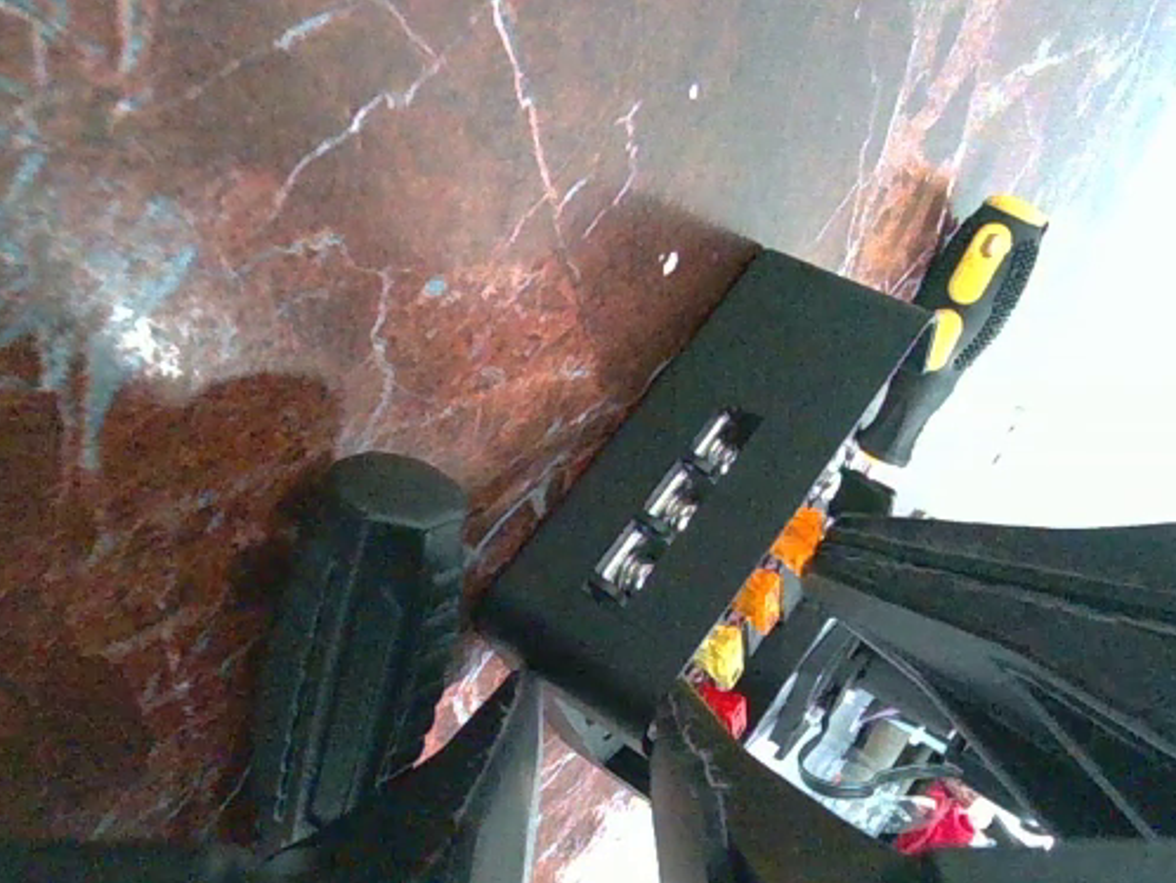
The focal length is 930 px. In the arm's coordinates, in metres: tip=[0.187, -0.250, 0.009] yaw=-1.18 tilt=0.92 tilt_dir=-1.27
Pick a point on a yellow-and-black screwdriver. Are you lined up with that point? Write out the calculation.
Yellow-and-black screwdriver: pixel (976, 279)
Where the gripper would land, going straight down: (498, 636)
Gap right in the picture ≈ 0.180 m
Gap up in the picture ≈ -0.029 m, after correcting for the viewing angle (in raw pixels, the point is above the landing spot)
Picture right, in the arm's axes = (cos(yaw), sin(yaw)) = (cos(-1.18), sin(-1.18)) = (0.381, -0.925)
Picture up, in the arm's axes = (-sin(yaw), cos(yaw)) = (0.925, 0.381)
Move = gap right · picture right + gap up · picture up = 0.180 · (0.381, -0.925) + (-0.029) · (0.925, 0.381) = (0.042, -0.178) m
Target = tip + move = (0.187, -0.250) + (0.042, -0.178) = (0.229, -0.428) m
Distance to move = √(0.042² + (-0.178)²) = 0.183 m
Lined up (within 0.02 m)? 0.183 ≥ 0.02, so no
